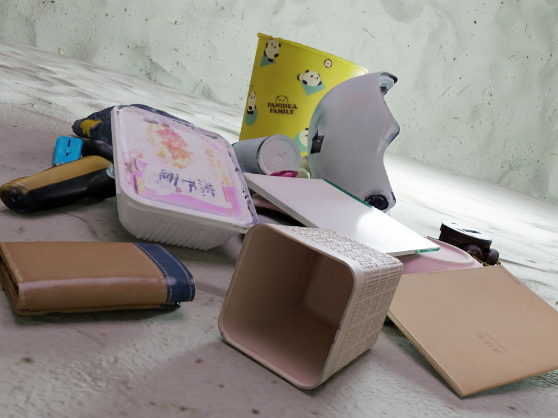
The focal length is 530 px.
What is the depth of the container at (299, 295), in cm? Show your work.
Edge pixels: (231, 278), (379, 334)
Actual size: about 12.0 cm
Apparent size = sqrt((379 - 231)^2 + (334 - 278)^2) = 158 px
Distance = focal length * actual size / apparent size = 530 * 12.0 / 158 = 40.3 cm
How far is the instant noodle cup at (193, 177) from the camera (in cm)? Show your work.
Edge pixels: (116, 206), (254, 206)
Actual size: about 14.1 cm
Apparent size = 254 - 116 = 138 px
Distance = focal length * actual size / apparent size = 530 * 14.1 / 138 = 54.2 cm
